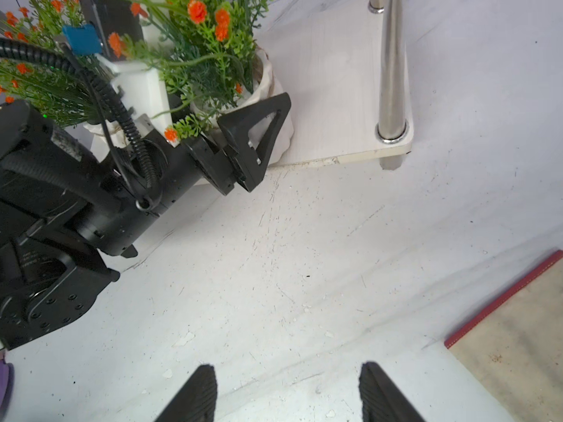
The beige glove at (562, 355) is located 0.267 m from the end effector's fingertips.
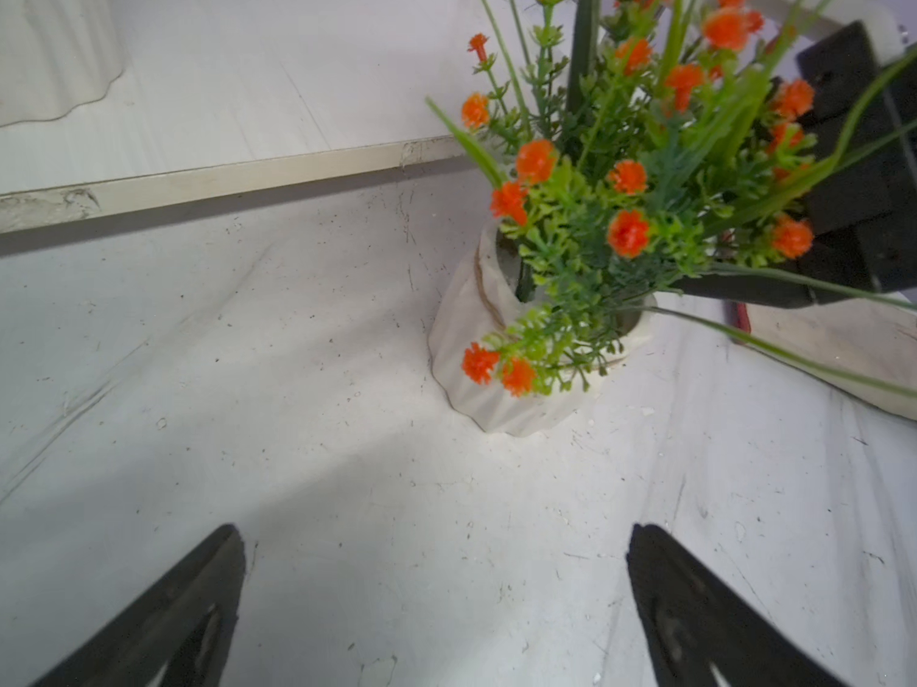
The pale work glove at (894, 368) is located 0.420 m from the end effector's fingertips.
